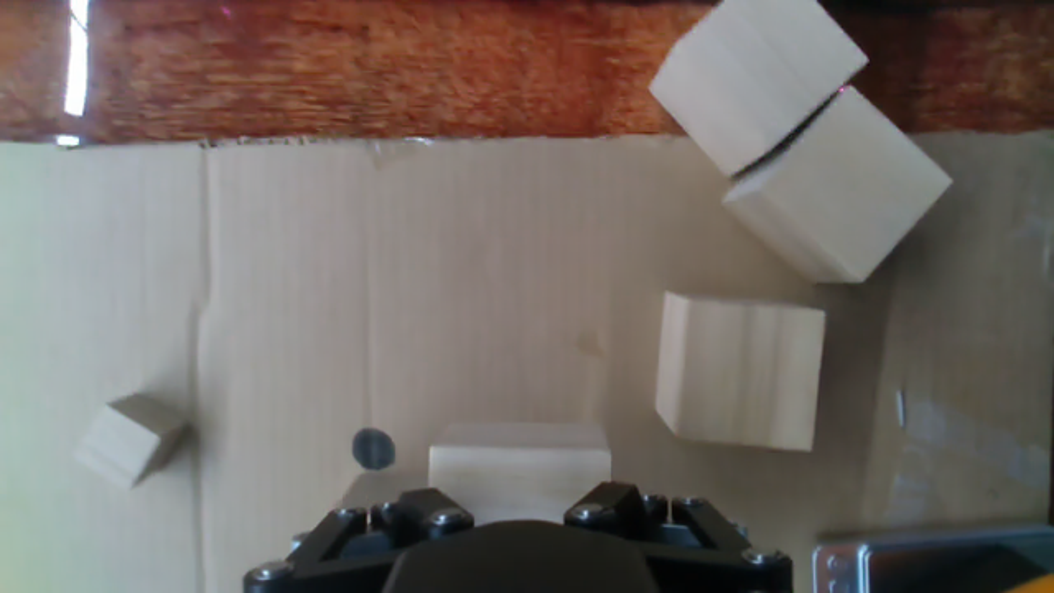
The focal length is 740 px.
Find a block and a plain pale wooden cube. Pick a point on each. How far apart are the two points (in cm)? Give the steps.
Block: at (832, 203), depth ≈ 32.1 cm
Plain pale wooden cube: at (741, 348), depth ≈ 32.2 cm
Offset in the image plane ≈ 7.3 cm
Depth offset = 32.2 - 32.1 = 0.1 cm
Straight-line distance = √(offset in the image plane² + depth offset²) = √(7.3² + 0.1²) = 7.3 cm
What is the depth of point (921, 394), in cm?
38.6
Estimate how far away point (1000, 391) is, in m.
0.39
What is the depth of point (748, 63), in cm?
32.1
